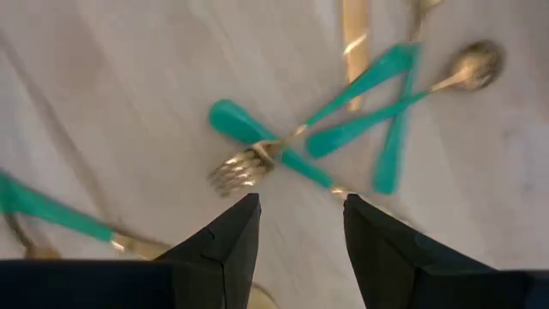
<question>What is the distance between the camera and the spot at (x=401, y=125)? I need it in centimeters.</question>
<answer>21.5</answer>
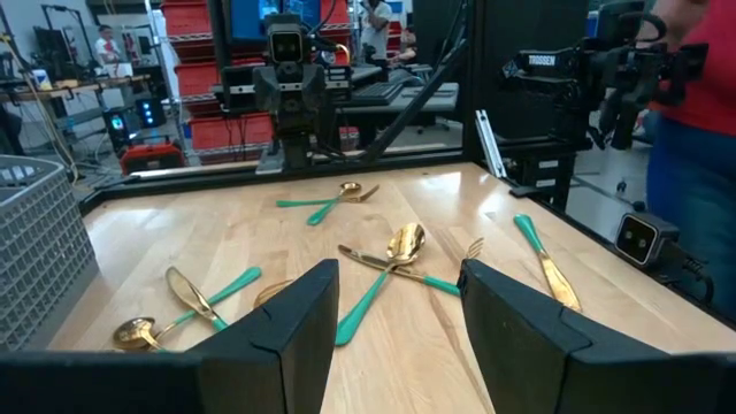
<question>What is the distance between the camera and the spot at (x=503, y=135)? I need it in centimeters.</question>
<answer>77.4</answer>
